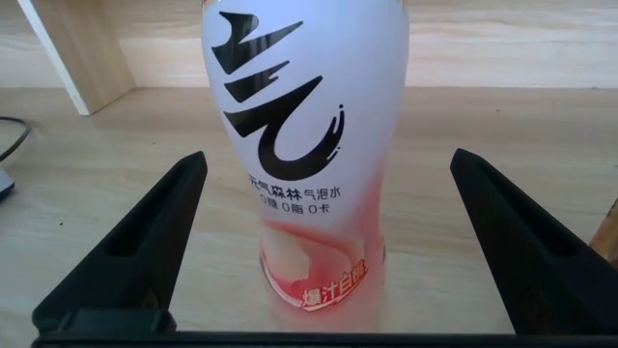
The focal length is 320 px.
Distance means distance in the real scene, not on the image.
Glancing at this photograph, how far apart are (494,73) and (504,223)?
385mm

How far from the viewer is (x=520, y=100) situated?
1.228 ft

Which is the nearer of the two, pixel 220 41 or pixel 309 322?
pixel 220 41

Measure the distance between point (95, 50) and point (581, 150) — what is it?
23.91 inches

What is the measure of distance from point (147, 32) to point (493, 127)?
482 mm

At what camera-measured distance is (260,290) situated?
0.662ft

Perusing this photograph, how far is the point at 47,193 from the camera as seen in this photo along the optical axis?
305 mm

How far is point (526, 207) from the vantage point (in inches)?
3.50

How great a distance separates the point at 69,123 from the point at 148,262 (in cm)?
47.5

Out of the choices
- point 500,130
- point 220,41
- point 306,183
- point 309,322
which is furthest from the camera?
point 500,130

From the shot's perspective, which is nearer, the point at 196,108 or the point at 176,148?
the point at 176,148

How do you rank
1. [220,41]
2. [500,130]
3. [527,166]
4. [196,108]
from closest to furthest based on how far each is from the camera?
[220,41] → [527,166] → [500,130] → [196,108]

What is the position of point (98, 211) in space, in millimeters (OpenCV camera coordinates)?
(-184, 32, 276)

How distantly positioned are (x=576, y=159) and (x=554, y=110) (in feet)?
0.330

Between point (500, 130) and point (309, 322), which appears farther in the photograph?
point (500, 130)

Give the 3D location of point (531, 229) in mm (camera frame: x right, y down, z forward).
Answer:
(60, 15, 85)

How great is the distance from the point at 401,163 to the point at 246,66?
0.233 m

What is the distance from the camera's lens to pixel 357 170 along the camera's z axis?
0.108 metres

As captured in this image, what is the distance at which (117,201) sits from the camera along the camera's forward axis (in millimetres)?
285

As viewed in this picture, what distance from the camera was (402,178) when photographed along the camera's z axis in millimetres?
276

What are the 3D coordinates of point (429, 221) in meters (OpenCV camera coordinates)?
(0.090, 0.035, 0.234)

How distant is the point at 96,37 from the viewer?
0.458 metres

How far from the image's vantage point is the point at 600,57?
0.363 m
